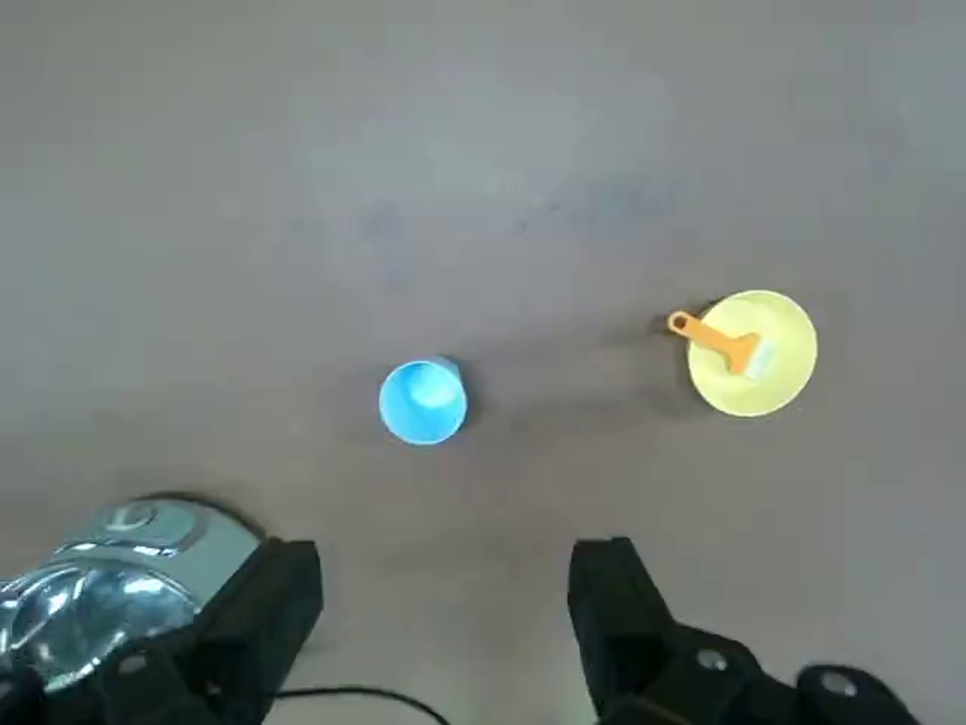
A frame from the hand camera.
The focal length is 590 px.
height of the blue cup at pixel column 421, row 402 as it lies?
Its top is 0.070 m up.
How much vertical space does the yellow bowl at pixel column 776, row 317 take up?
I'd say 0.040 m.
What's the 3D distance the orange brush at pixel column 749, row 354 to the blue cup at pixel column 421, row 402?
About 0.327 m, straight-line.
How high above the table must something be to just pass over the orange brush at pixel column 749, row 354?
It reaches 0.046 m.
